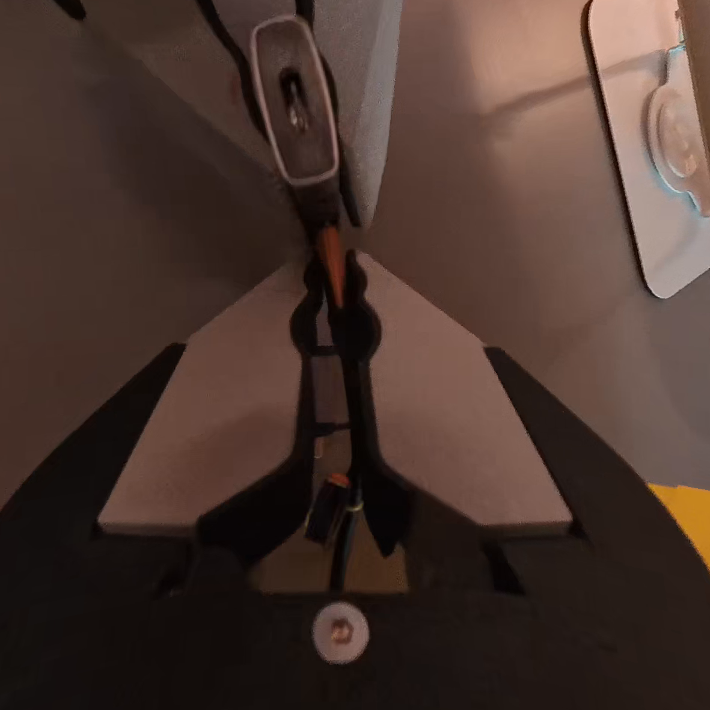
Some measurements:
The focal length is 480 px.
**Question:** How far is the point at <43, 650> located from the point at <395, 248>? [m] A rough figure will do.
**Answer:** 0.20 metres

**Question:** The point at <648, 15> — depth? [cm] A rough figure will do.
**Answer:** 36 centimetres

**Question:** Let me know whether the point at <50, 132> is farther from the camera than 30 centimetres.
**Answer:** no

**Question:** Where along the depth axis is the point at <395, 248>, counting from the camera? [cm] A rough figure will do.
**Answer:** 23 centimetres

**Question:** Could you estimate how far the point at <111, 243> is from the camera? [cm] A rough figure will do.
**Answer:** 16 centimetres

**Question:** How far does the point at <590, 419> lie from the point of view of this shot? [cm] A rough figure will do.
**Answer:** 33 centimetres

